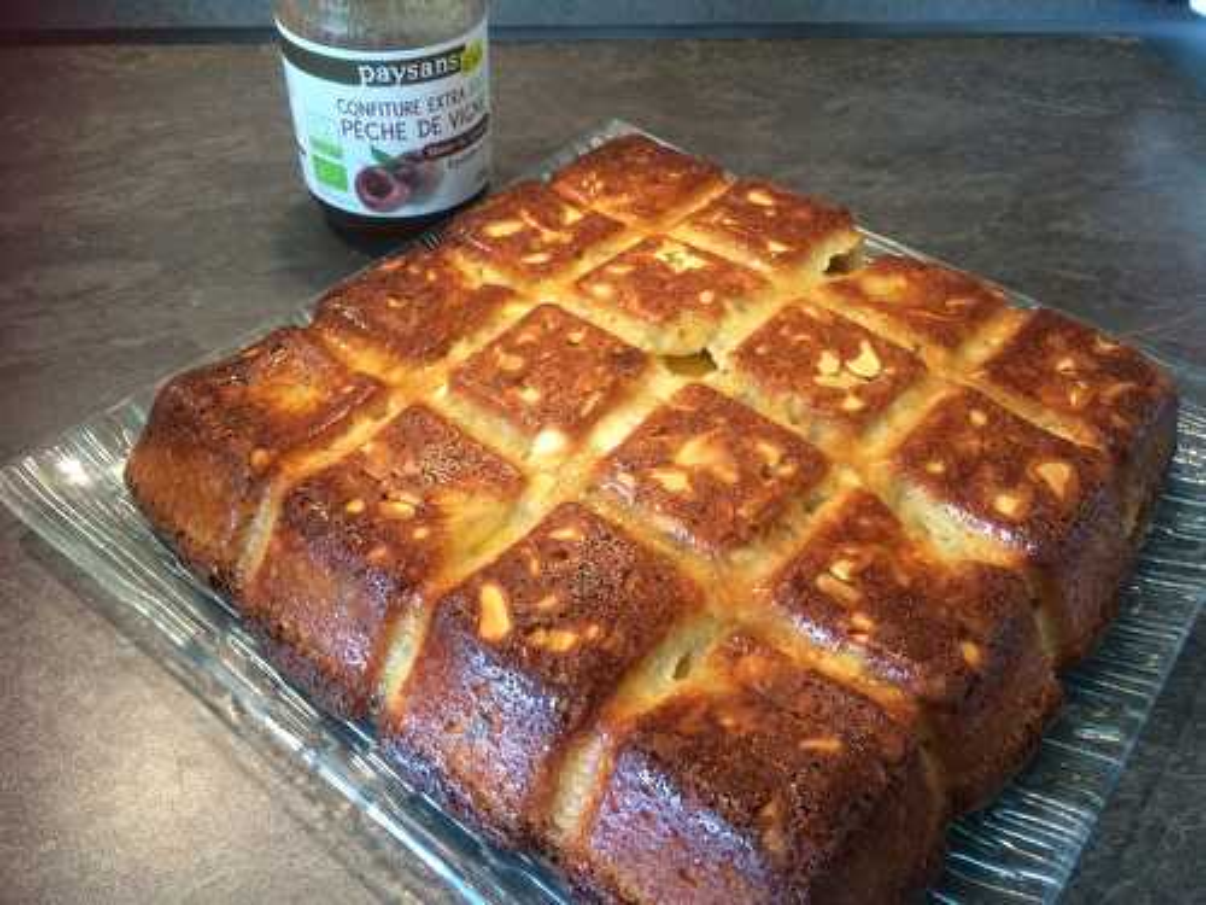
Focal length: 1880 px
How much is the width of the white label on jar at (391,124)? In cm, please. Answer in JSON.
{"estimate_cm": 6.9}
